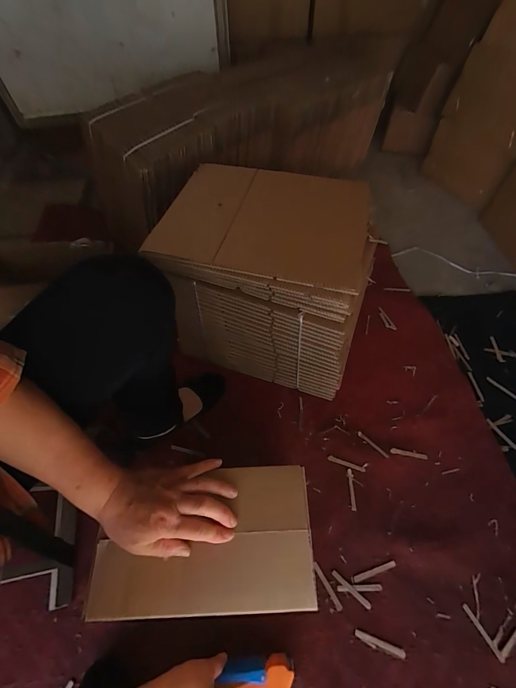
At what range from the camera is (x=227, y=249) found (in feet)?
2.08

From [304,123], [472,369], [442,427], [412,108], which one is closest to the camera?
[442,427]

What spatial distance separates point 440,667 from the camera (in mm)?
475

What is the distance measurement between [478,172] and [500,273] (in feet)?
1.14

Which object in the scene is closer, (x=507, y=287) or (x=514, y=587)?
(x=514, y=587)

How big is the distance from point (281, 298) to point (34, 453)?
413mm

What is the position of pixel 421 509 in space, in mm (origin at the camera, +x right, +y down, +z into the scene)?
(309, 313, 586)

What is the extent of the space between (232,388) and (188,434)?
0.462ft

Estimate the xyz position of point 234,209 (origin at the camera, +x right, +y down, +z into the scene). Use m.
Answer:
(-0.047, -0.273, 0.629)

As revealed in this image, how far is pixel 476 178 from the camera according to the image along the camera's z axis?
3.170 ft

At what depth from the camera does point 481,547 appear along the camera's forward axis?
21.61 inches

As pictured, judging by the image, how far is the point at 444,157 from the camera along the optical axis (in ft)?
3.31

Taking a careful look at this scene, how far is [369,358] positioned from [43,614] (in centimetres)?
78.8

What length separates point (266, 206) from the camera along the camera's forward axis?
0.63 metres

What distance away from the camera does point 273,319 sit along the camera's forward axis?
0.60 meters

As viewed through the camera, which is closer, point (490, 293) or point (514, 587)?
point (514, 587)

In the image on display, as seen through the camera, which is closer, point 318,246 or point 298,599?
point 298,599

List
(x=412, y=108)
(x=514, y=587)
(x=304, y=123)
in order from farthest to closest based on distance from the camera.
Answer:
(x=412, y=108), (x=304, y=123), (x=514, y=587)

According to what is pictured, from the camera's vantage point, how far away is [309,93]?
2.468 ft

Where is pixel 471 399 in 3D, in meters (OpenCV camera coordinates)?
(0.482, 0.124, 0.699)

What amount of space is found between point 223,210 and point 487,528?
777mm

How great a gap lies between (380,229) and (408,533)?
0.96 metres

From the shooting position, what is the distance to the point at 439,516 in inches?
22.84
